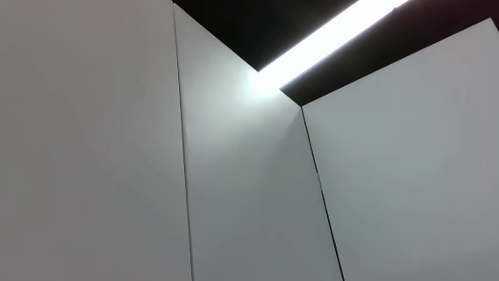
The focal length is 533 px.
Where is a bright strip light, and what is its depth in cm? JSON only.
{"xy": [350, 20], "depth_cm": 249.8}
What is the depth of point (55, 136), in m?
0.554
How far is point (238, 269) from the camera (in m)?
0.718
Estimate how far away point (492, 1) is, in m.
2.735
